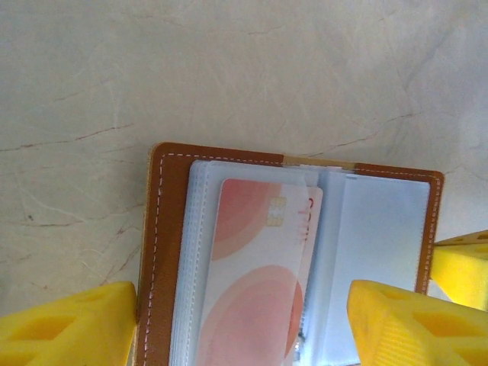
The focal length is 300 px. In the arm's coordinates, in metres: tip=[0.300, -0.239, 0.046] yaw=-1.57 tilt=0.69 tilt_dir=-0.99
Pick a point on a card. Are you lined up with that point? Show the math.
Card: pixel (264, 232)
Where the gripper would land if it went straight down: (217, 280)
Offset right in the picture ≈ 0.020 m
Offset up in the picture ≈ 0.014 m
Picture right, in the arm's axes = (cos(yaw), sin(yaw)) = (cos(-1.57), sin(-1.57)) = (0.001, -1.000)
Picture up, in the arm's axes = (-sin(yaw), cos(yaw)) = (1.000, 0.001)
Move = offset right · picture right + offset up · picture up = 0.020 · (0.001, -1.000) + 0.014 · (1.000, 0.001) = (0.014, -0.020) m
New position = tip + move = (0.300, -0.239) + (0.014, -0.020) = (0.314, -0.259) m
Distance to move = √(0.014² + (-0.020)²) = 0.024 m
Lined up (within 0.02 m)? 0.024 ≥ 0.02, so no
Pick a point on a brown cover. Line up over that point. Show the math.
Brown cover: pixel (171, 159)
Where the gripper would land if it went straight down: (217, 280)
Offset right in the picture ≈ -0.014 m
Offset up in the picture ≈ 0.043 m
Picture right, in the arm's axes = (cos(yaw), sin(yaw)) = (cos(-1.57), sin(-1.57)) = (0.001, -1.000)
Picture up, in the arm's axes = (-sin(yaw), cos(yaw)) = (1.000, 0.001)
Move = offset right · picture right + offset up · picture up = -0.014 · (0.001, -1.000) + 0.043 · (1.000, 0.001) = (0.043, 0.014) m
New position = tip + move = (0.300, -0.239) + (0.043, 0.014) = (0.343, -0.225) m
Distance to move = √(0.043² + 0.014²) = 0.045 m
Already lined up (within 0.02 m)? 0.045 ≥ 0.02, so no
